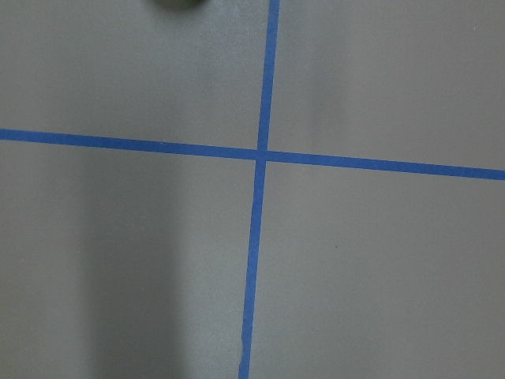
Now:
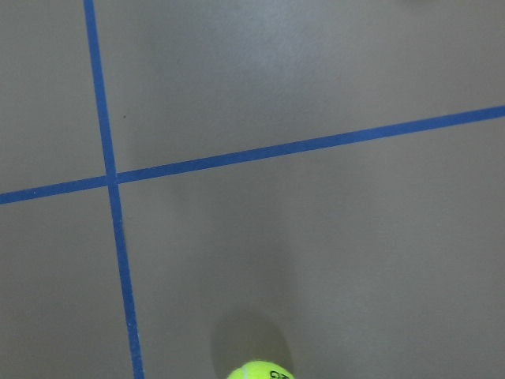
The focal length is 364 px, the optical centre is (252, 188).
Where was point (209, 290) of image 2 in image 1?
out of view
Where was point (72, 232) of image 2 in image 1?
out of view
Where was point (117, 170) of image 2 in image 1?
out of view
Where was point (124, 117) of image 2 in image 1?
out of view
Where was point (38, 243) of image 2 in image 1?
out of view
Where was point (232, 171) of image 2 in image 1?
out of view
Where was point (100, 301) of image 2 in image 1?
out of view
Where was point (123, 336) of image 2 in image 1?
out of view
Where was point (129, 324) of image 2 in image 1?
out of view
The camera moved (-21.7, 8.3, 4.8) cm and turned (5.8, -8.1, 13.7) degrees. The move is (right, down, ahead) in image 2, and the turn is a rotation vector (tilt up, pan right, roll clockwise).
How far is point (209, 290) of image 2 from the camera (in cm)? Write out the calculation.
Same point in image 1: out of view, so can't triangulate
Depth by eye: about 31.6 cm
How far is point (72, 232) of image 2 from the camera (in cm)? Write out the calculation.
Same point in image 1: out of view, so can't triangulate
Depth by eye: about 32.8 cm
